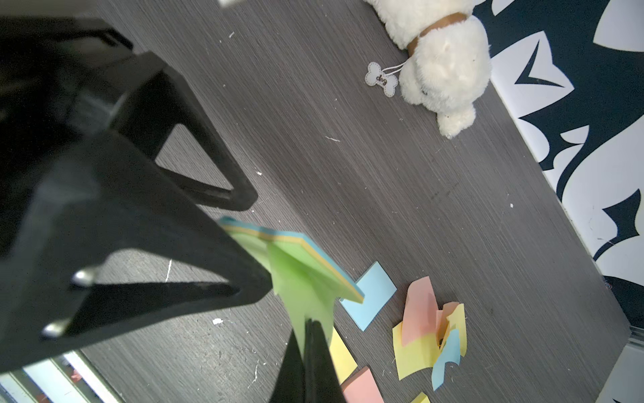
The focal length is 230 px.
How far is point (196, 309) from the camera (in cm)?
8.9
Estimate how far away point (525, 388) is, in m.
0.384
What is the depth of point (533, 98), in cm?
41.6
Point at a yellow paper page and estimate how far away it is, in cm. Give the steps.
Pixel: (417, 356)
Edge pixels: (394, 351), (437, 344)
Size in the image = sqrt((437 - 394)**2 + (351 - 344)**2) = 44 px
Physical size ~ 6.4 cm
Depth = focal length * physical size / size in the image = 230 * 6.4 / 44 = 33.5 cm
